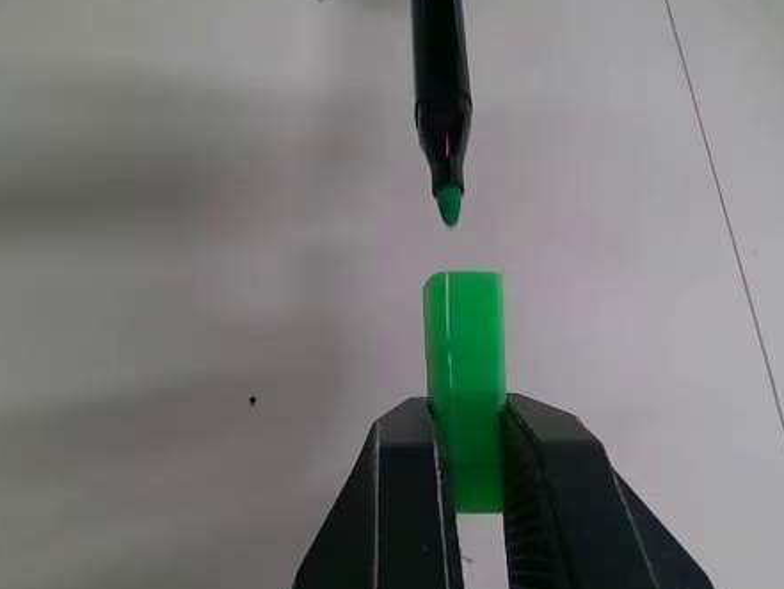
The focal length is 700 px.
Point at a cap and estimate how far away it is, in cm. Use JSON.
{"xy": [466, 338], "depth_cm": 9.5}
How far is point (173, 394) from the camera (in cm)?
14.5
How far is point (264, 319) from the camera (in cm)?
16.1
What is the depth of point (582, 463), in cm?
7.3
